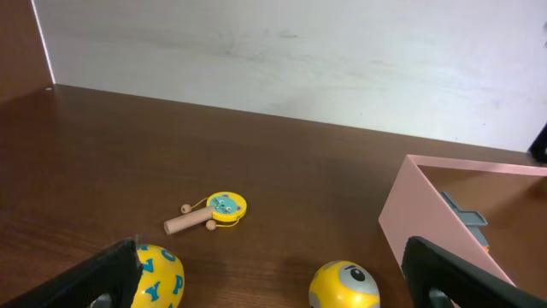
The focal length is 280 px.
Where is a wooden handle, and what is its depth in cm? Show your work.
Location: (186, 221)
Edge pixels: (165, 228), (213, 211)
Size in the image = √((213 − 165)² + (228 − 211)²) = 51 px
Real size ≈ 5.6 cm
Distance = focal length × real size ÷ size in the image = 280 × 5.6 ÷ 51 = 30.7 cm
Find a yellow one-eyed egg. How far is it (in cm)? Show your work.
Location: (343, 287)
Edge pixels: (310, 284), (376, 284)
Size in the image = 376 − 310 = 66 px
Real size ≈ 5.3 cm
Distance = focal length × real size ÷ size in the image = 280 × 5.3 ÷ 66 = 22.5 cm
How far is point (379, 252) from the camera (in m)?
0.322
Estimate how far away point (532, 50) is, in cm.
51.6
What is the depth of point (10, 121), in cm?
46.9
